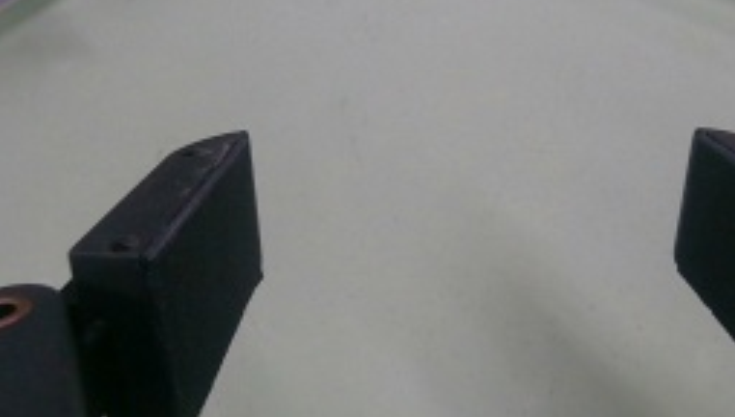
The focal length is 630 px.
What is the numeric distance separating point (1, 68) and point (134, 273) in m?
0.296

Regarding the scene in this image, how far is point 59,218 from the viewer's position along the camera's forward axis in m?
0.237

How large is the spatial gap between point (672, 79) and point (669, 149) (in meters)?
0.027

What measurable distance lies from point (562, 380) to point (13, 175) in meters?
0.227

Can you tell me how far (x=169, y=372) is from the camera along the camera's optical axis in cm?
7.7

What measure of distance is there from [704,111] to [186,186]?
0.493 ft

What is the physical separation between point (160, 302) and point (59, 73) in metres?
0.262

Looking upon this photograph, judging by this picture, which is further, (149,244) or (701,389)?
(701,389)

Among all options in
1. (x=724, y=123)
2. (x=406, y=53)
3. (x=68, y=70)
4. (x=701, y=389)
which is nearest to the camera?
(x=701, y=389)

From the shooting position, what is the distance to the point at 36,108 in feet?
0.939

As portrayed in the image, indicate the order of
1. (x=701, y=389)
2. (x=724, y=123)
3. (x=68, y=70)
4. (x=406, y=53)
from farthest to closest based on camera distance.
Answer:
(x=68, y=70) > (x=406, y=53) > (x=724, y=123) > (x=701, y=389)

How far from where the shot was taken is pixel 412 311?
16.7cm

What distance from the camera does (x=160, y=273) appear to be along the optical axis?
0.243ft

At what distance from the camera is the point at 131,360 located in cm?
7.7

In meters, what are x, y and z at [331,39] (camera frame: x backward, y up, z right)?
(-0.250, 0.068, -0.014)

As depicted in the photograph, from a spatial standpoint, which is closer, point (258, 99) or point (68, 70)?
point (258, 99)

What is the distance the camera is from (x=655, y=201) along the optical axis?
161mm

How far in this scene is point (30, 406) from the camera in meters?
0.060

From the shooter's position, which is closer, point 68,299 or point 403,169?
point 68,299

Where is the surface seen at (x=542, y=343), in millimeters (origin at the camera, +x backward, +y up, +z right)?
(-150, -32, 42)

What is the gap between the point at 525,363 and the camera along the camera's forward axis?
148mm

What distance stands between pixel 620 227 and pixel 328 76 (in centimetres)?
12.3

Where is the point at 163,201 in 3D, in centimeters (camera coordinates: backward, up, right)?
(-8.5, 0.1, -2.6)
